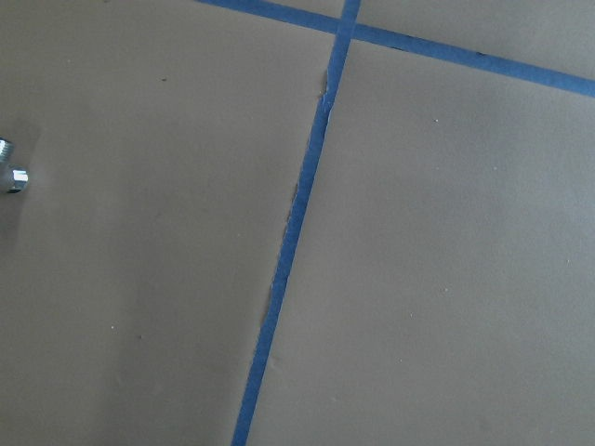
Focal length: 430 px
1. Depth of the spot at (6, 106) from the viewer? Use a full sentence.
The range from the camera to the spot at (6, 106) is 297 millimeters.
2. Depth to the spot at (23, 43), please. Use a full sentence.
The distance between the lens and the spot at (23, 43) is 293 millimeters.
3. Report the depth value at the spot at (178, 362). Use a full sentence.
Along the camera's viewing axis, the spot at (178, 362) is 303 millimeters out.
4. From the camera, how far is the spot at (367, 381)? Use a full sentence.
The spot at (367, 381) has a depth from the camera of 298 millimeters.
5. What is the depth value of the spot at (103, 98)? Use a full sentence.
The spot at (103, 98) has a depth from the camera of 293 millimeters.
6. Give me the range from the camera to the spot at (100, 343). Use a full sentence.
The distance from the camera to the spot at (100, 343) is 305 millimeters.
7. depth of the spot at (565, 129)
Use a full sentence.
The spot at (565, 129) lies at roughly 281 millimeters from the camera.
